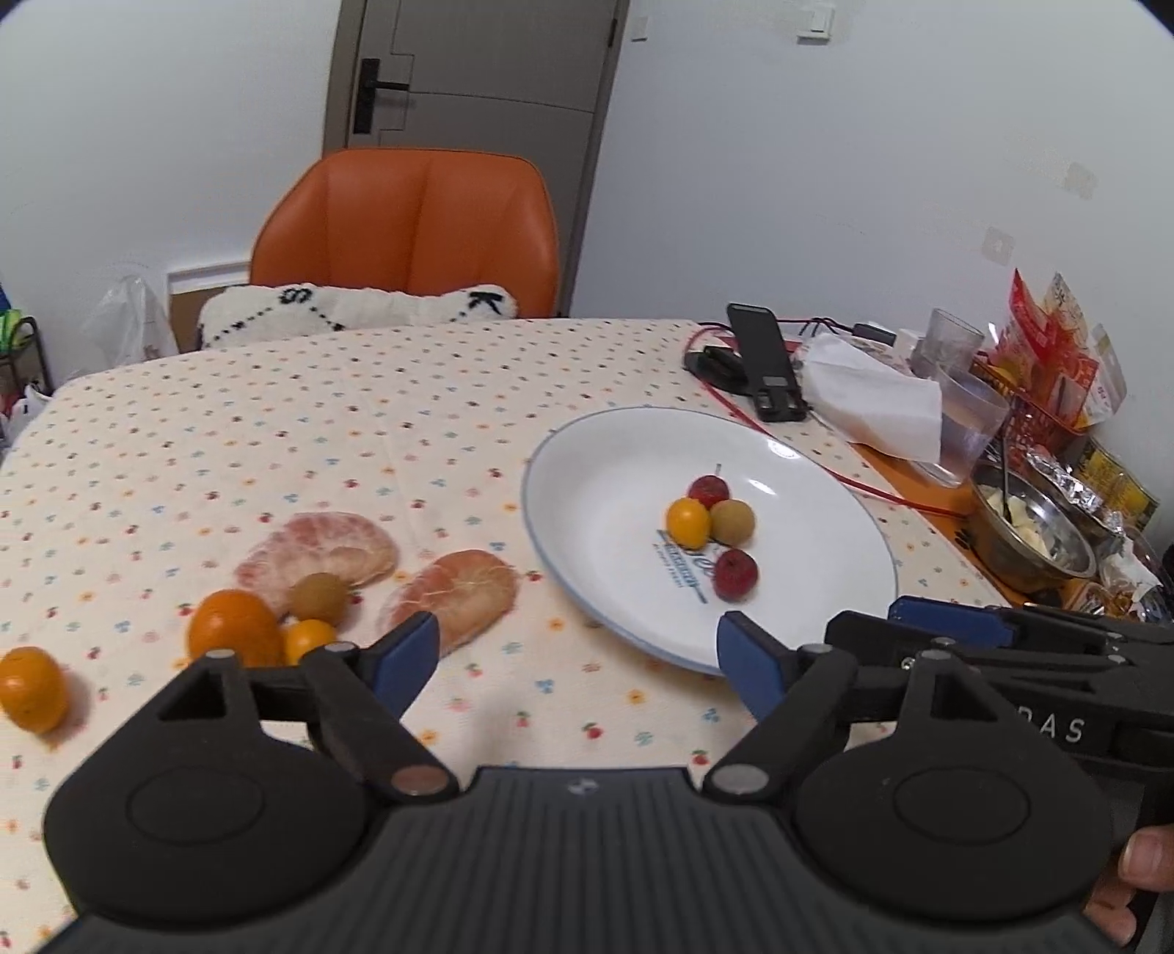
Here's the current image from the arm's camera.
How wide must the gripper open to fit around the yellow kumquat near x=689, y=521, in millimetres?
25 mm
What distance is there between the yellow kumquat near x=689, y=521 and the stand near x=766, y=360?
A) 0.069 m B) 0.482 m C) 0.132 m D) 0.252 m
D
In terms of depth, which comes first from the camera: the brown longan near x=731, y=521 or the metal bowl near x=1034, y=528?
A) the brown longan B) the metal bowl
A
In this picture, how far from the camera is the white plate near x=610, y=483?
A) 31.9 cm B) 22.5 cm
A
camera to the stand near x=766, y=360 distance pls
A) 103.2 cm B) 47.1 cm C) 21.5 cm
B
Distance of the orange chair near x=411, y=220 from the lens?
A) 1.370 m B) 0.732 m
B
